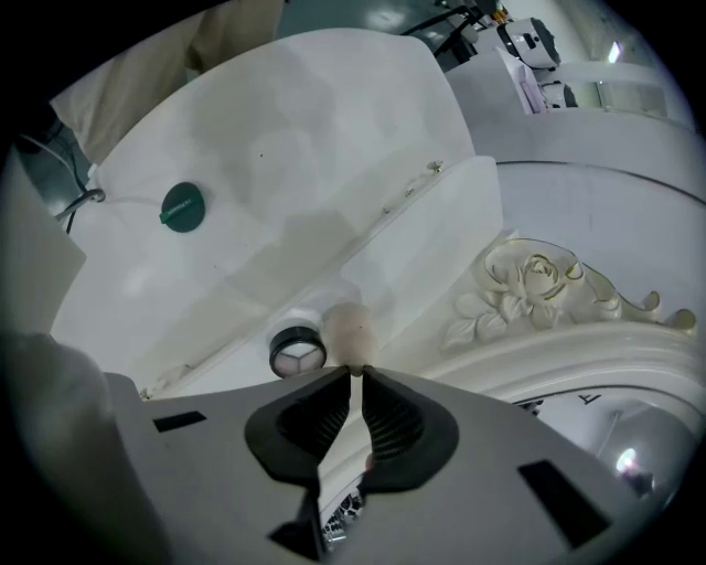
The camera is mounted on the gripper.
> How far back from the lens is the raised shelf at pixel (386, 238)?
About 5.8 in.
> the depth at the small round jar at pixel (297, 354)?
About 5.1 in.
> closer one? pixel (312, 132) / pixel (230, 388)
Pixel (230, 388).
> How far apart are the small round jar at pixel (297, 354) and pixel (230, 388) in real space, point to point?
About 3.6 in.
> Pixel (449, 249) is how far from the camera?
About 7.5 in.
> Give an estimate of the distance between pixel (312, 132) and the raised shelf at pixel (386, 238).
About 6.7 in.
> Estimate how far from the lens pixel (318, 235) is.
About 8.2 in.
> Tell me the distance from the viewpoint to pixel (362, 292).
About 6.1 in.
